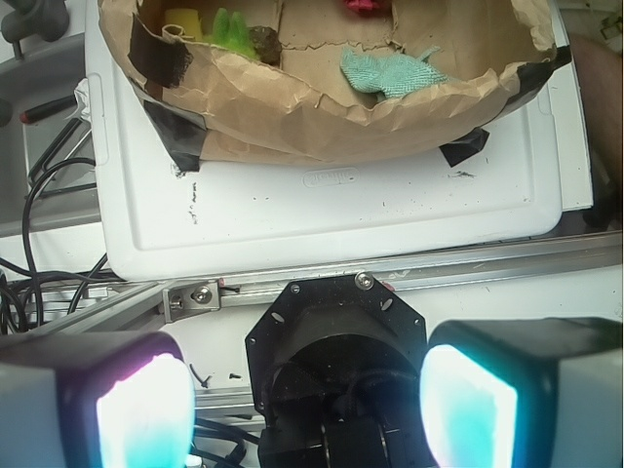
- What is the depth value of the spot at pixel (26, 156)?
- It's about 0.308 m away.
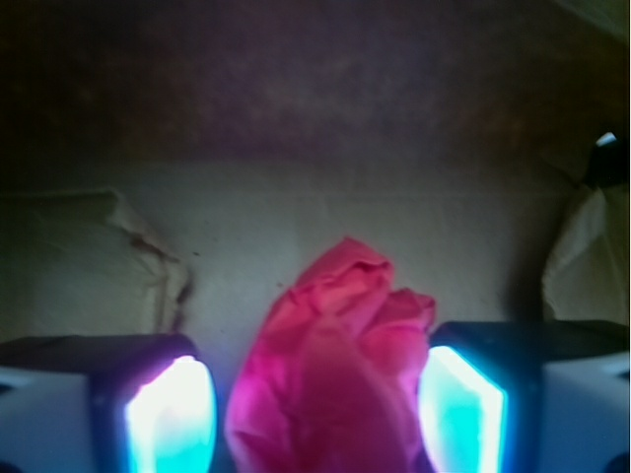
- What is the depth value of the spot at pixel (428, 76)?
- It's about 0.086 m away.
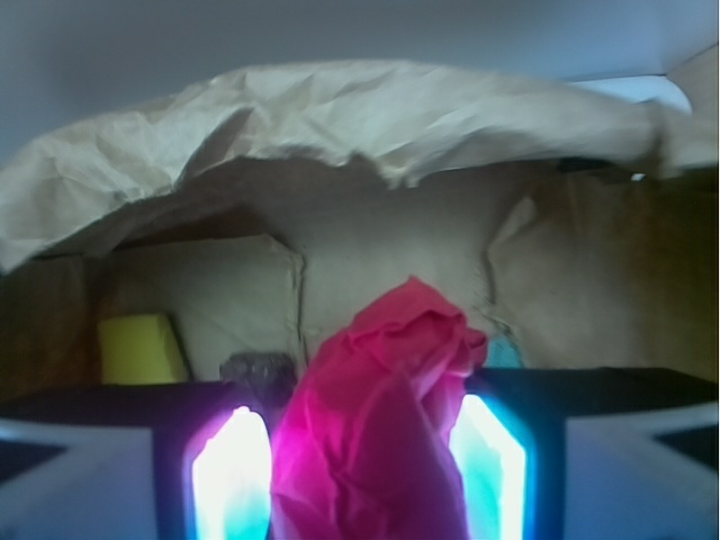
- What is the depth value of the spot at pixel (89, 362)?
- It's about 0.172 m away.
